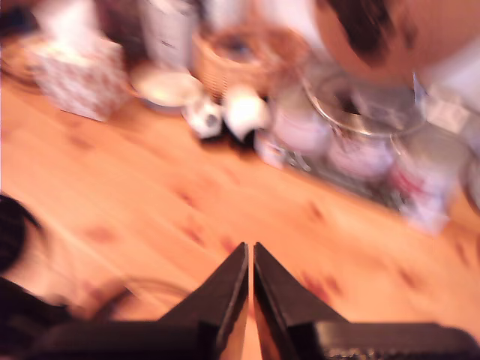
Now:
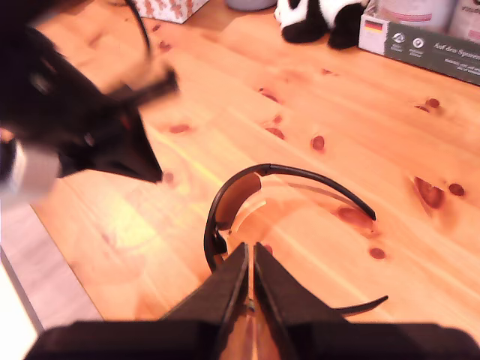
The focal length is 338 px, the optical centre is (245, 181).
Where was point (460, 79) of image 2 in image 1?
[336, 194]
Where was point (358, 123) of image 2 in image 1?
[265, 233]
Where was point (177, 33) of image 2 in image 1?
[98, 132]
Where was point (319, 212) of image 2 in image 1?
hidden
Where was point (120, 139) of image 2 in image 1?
moved
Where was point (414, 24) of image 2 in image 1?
[303, 154]
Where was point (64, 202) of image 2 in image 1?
out of view
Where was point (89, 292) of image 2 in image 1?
out of view
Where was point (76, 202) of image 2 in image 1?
out of view
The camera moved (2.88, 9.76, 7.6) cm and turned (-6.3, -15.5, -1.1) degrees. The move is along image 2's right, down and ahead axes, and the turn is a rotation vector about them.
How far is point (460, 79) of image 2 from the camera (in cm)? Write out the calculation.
Match in image 1: (336, 194)
Lens distortion: small
With the camera's turn undone = (336, 194) rotated by (6.3, 15.5, 1.1) degrees = (445, 159)
Parallax in y = 159 − 79 = 80 px
Pixels from centre = 159 − 181 = -22 px
Depth = (focal length × move down − pixels from centre × move ahead) ÷ parallax = (338 × 9.76 − (-22) × 7.6) ÷ 80 = (3298.88 − (-167.2)) ÷ 80 = 3466.08 ÷ 80 = 43.3 cm
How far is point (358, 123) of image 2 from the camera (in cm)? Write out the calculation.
Match in image 1: (265, 233)
Lens distortion: small
With the camera's turn undone = (265, 233) rotated by (6.3, 15.5, 1.1) degrees = (359, 198)
Parallax in y = 198 − 123 = 75 px
Pixels from centre = 198 − 181 = 17 px
Depth = (focal length × move down − pixels from centre × move ahead) ÷ parallax = (338 × 9.76 − 17 × 7.6) ÷ 75 = (3298.88 − 129.2) ÷ 75 = 3169.68 ÷ 75 = 42.3 cm
